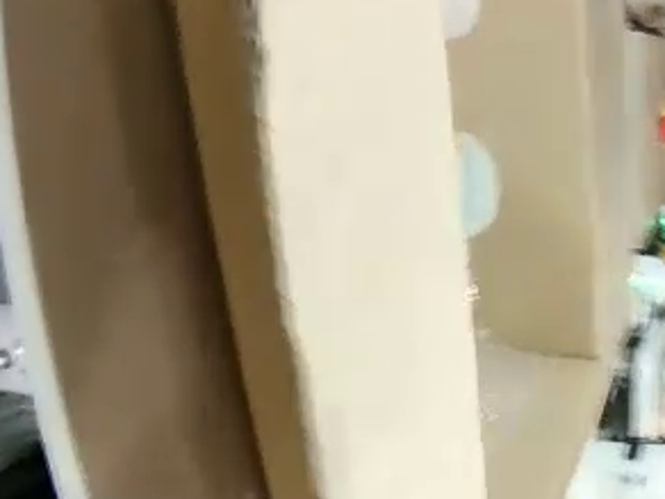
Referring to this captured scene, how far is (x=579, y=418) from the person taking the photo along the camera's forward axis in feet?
1.502

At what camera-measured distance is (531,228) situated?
0.519 m

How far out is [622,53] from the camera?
3.737 ft

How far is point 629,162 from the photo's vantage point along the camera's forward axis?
1202mm

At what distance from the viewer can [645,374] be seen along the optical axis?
2447mm

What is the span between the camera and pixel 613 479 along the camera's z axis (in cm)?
120.2
